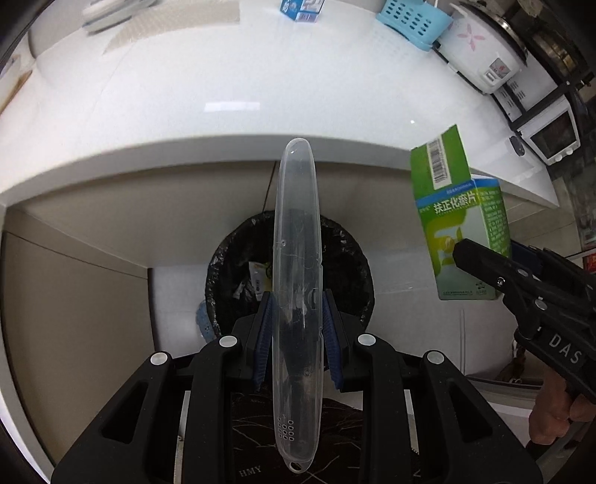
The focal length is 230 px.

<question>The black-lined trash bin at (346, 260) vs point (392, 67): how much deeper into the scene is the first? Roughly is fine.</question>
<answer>17 centimeters</answer>
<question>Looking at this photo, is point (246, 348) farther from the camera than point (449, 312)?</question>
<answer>no</answer>
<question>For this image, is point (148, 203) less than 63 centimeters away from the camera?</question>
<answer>yes</answer>
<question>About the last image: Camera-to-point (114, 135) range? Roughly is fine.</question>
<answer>13 centimeters</answer>
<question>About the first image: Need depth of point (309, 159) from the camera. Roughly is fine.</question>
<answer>13 centimeters</answer>
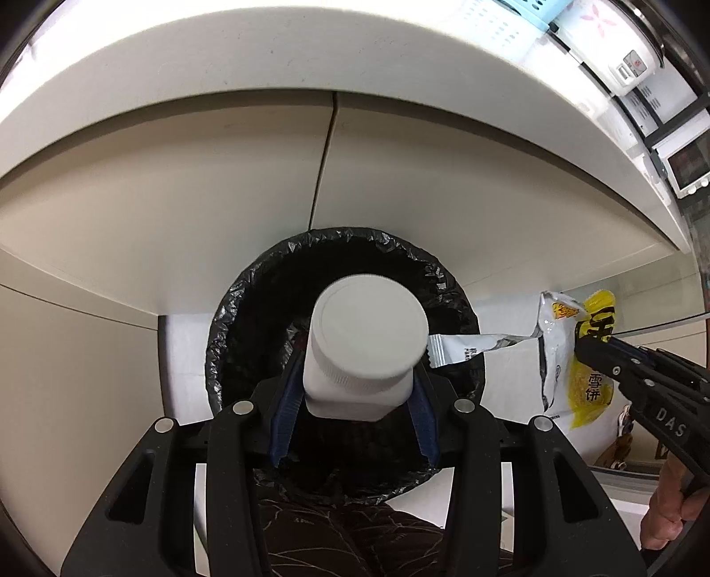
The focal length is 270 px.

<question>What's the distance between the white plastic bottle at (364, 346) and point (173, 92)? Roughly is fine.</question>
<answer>12 centimeters</answer>
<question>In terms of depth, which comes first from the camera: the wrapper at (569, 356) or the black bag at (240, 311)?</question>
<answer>the wrapper</answer>
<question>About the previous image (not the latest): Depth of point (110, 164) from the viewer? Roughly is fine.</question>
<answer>14 centimeters</answer>
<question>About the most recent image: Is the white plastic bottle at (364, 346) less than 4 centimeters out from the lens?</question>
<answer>no</answer>
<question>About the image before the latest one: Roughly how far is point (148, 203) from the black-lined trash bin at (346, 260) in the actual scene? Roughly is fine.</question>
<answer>34 centimeters</answer>
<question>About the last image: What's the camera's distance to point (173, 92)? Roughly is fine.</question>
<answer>7 centimeters</answer>
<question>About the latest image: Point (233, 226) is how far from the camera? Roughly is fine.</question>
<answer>23 centimeters</answer>
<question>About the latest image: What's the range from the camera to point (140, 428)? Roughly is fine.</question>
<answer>46 centimeters</answer>
